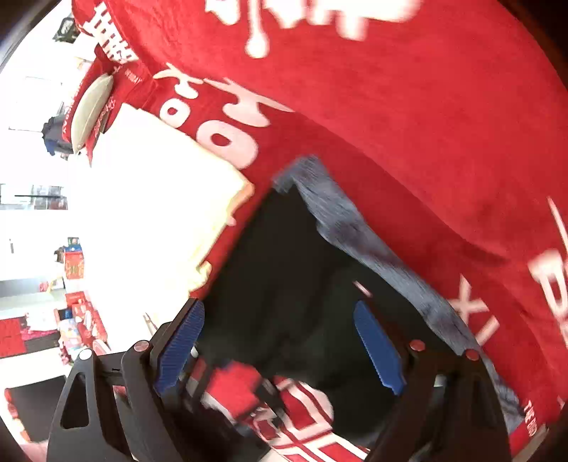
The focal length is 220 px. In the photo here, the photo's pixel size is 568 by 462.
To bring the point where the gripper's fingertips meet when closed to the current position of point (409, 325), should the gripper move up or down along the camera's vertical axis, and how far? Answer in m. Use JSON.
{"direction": "down", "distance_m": 0.063}

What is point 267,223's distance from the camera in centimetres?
26.0

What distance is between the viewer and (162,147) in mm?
328

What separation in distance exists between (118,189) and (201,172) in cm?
28.4

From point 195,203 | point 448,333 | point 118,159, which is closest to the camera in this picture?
point 448,333

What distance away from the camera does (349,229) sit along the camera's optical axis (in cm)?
23.3

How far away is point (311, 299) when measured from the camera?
240 millimetres

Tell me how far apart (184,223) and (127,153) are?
291 mm

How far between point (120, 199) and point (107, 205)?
0.088 metres

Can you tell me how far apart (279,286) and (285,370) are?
0.113 metres

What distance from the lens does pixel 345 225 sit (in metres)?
0.235

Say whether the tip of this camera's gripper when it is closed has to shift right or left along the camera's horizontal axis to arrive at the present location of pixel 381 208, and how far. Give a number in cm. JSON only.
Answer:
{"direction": "right", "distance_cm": 10.9}

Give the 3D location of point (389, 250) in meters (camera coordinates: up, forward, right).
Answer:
(-0.012, 0.219, 0.120)

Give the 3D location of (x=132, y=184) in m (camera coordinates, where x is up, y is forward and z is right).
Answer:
(0.112, 0.362, -0.305)

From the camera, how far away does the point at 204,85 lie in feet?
1.008

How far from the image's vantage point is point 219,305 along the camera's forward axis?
270 mm

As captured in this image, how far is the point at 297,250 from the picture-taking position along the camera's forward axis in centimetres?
24.9

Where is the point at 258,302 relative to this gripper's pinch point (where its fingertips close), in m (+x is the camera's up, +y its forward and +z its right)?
(-0.040, 0.127, -0.028)

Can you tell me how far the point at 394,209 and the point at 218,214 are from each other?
0.214 m

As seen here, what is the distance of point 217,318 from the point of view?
0.879 feet

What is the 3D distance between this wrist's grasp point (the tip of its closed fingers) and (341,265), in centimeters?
12.5

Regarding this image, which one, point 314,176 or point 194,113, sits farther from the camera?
point 194,113

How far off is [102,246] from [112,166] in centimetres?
20.8

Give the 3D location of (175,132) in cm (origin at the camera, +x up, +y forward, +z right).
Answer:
(18.8, 31.8, -18.5)

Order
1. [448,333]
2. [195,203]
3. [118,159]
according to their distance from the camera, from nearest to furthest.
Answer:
1. [448,333]
2. [195,203]
3. [118,159]

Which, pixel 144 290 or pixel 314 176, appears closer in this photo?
pixel 314 176

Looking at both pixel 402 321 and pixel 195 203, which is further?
pixel 195 203
